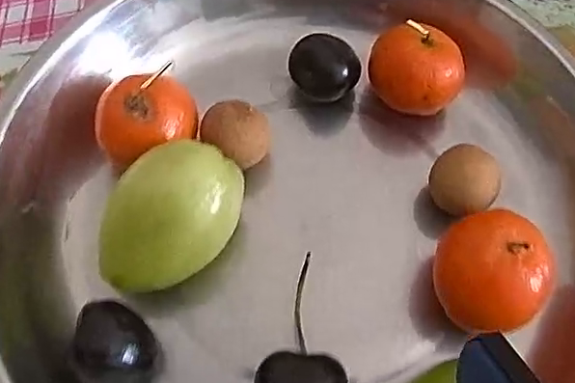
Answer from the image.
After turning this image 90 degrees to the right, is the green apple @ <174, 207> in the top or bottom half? top
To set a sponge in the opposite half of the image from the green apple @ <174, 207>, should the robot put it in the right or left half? right
